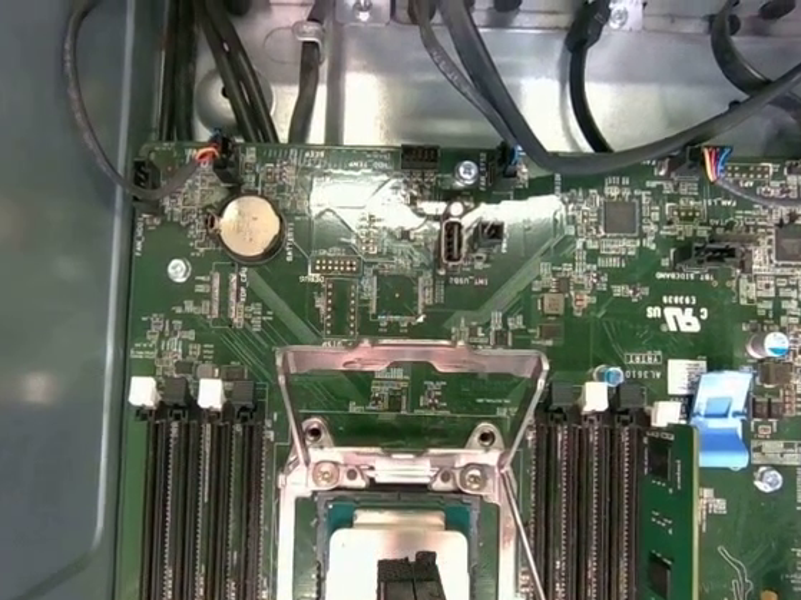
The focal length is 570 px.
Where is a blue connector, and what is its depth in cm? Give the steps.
Location: (720, 401)
Endpoints: (718, 466), (722, 371)
Size in the image = sqrt((722 - 718)^2 + (466 - 371)^2) = 95 px
Real size ≈ 3.0 cm
Distance from the camera = focal length * real size / size in the image = 570 * 3.0 / 95 = 18.0 cm
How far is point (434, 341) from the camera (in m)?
0.184
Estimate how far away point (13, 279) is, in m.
0.132
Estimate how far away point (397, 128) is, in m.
0.205
